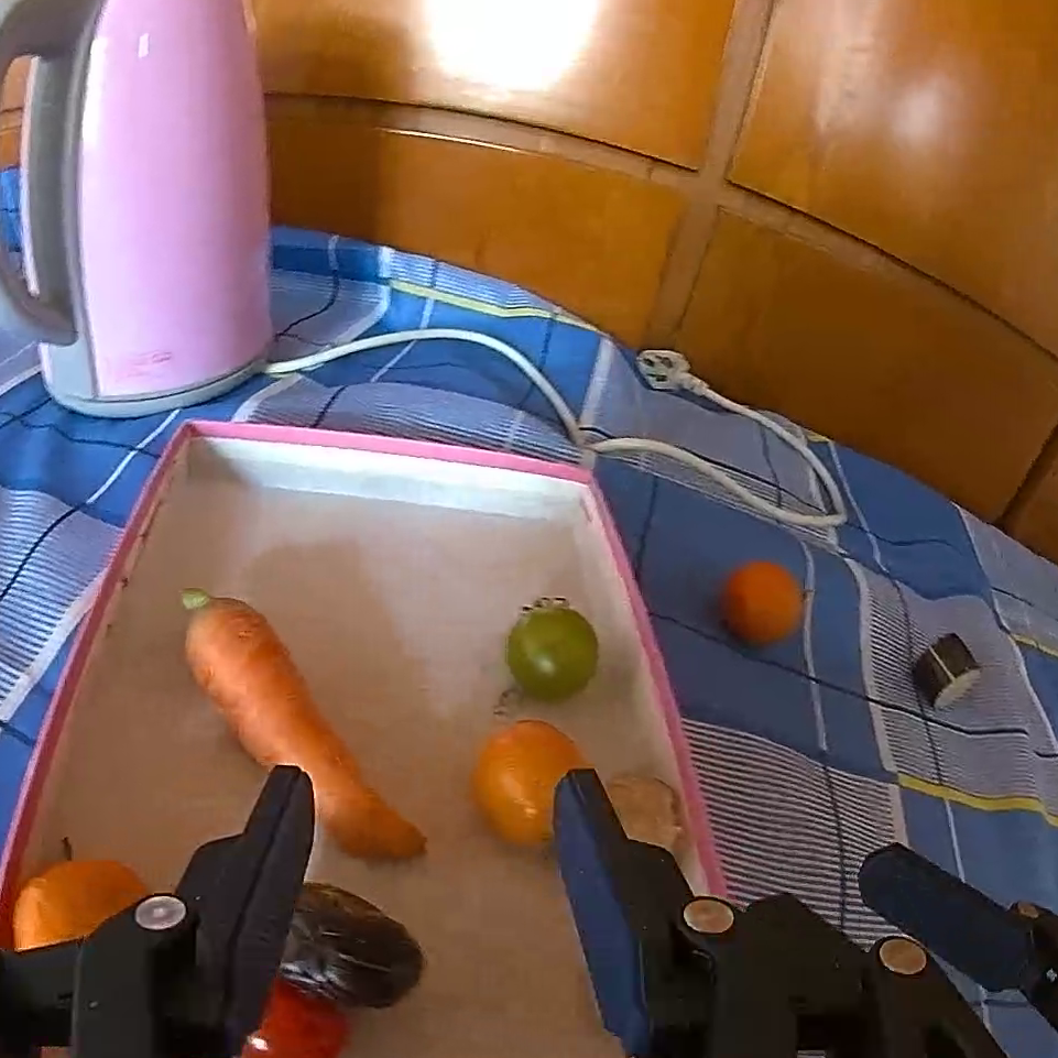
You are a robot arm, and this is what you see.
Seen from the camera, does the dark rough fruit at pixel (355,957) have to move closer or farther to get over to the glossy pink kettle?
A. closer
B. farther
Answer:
B.
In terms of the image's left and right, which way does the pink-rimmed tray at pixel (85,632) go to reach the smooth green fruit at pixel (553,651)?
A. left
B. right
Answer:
B.
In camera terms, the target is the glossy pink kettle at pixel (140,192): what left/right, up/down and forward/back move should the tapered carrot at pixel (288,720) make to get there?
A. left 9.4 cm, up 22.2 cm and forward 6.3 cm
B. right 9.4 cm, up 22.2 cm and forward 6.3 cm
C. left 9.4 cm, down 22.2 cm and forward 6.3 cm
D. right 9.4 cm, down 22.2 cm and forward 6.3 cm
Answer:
A.
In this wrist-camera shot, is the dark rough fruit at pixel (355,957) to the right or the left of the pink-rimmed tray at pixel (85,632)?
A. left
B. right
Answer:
B.
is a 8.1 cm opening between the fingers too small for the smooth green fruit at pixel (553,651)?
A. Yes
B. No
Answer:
B.
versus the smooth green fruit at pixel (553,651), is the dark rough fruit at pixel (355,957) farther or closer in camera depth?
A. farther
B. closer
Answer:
B.
